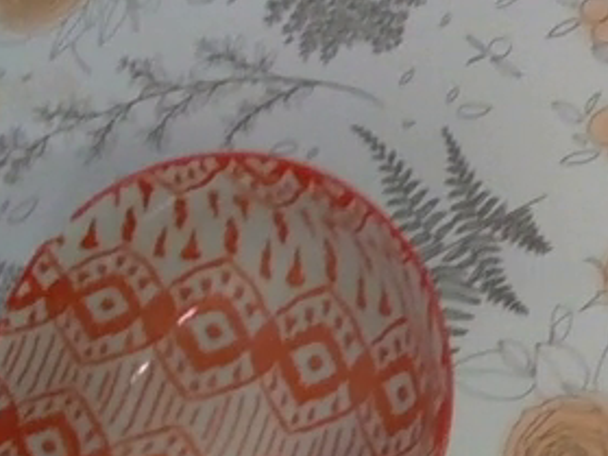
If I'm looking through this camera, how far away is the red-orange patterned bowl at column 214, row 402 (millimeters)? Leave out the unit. 277
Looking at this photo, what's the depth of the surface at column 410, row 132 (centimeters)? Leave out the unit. 28.9
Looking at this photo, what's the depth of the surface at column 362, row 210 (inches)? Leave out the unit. 9.0
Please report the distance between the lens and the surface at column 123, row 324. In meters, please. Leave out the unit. 0.274
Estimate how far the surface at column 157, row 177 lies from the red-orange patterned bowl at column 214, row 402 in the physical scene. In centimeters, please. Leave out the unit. 6.8
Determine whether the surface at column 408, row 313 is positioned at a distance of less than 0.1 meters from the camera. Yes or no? no
